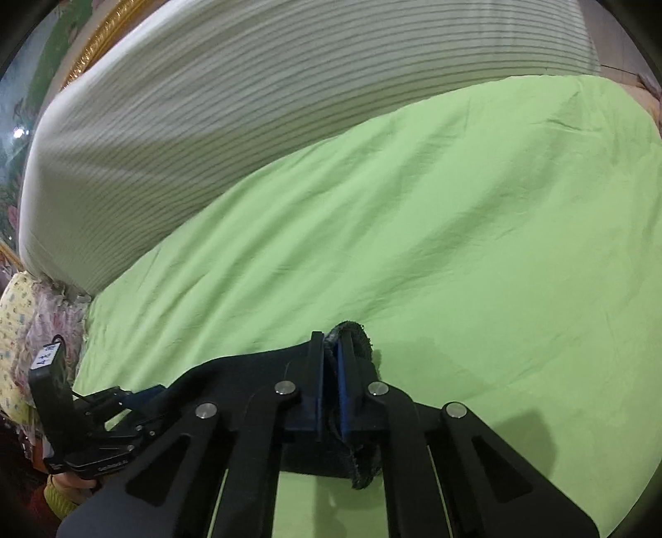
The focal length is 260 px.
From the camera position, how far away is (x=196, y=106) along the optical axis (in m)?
0.23

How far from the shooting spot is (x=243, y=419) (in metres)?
0.07

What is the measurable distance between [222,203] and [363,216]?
193 mm

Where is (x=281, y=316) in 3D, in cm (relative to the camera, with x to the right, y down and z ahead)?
(-3.4, 3.2, 18.0)

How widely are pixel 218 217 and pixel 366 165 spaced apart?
18.5cm

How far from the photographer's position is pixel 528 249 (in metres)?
0.11

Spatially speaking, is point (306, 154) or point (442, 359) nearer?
point (442, 359)

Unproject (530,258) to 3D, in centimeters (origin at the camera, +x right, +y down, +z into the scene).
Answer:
(11.5, -0.8, 11.1)

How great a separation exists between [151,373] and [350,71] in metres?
0.43

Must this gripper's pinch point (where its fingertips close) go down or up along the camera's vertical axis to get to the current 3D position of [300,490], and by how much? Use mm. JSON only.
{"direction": "down", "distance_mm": 91}

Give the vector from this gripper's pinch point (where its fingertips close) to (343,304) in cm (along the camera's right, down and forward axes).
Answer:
(0.8, -1.6, 3.1)

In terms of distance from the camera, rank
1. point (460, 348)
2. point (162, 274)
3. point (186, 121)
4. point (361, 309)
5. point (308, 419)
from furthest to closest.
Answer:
point (162, 274), point (186, 121), point (361, 309), point (460, 348), point (308, 419)

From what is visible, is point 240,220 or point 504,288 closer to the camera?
point 504,288

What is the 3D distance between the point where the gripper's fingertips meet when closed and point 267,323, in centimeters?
7.1

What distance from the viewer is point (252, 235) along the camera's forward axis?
238 millimetres

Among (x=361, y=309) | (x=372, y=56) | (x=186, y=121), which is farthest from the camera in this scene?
(x=186, y=121)

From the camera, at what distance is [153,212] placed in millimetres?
312

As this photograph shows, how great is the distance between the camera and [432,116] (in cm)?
19.0

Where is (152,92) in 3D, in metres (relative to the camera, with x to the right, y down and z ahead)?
(-0.222, -0.228, 0.199)

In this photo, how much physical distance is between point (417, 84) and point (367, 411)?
0.32 metres

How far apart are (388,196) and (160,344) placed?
0.29 metres

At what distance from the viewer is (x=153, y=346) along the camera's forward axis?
0.839 feet

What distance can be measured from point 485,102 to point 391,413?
0.855ft

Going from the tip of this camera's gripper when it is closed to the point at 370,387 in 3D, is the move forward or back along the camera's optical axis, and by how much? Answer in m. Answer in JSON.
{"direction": "back", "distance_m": 0.051}

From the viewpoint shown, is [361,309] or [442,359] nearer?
[442,359]

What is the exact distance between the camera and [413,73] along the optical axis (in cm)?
21.4

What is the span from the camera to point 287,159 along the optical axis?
26.5 centimetres
